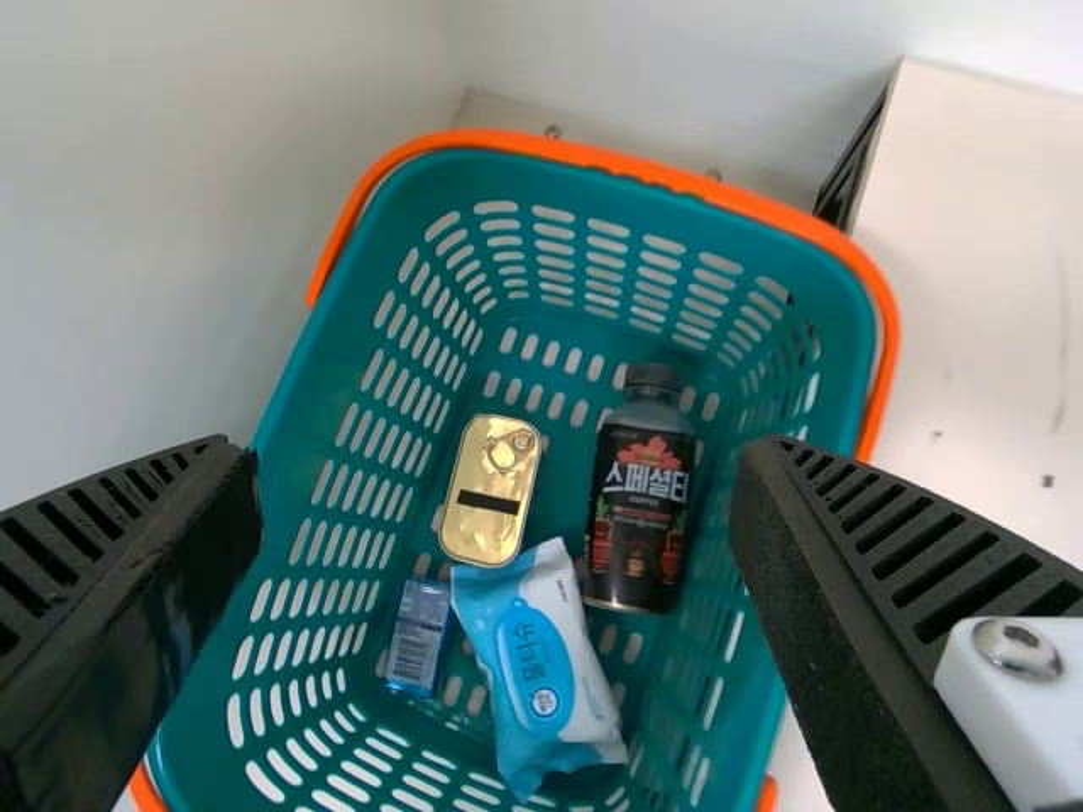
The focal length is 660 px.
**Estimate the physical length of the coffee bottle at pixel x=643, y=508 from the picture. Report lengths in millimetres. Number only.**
161

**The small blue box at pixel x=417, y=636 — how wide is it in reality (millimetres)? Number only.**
37

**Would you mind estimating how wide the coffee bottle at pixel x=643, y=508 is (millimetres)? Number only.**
62

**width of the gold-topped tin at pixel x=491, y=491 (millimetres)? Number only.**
57

